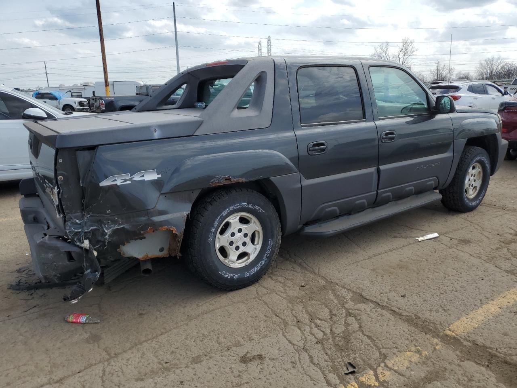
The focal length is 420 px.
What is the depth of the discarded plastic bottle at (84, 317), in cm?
302.3
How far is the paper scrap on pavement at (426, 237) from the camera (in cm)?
450.4
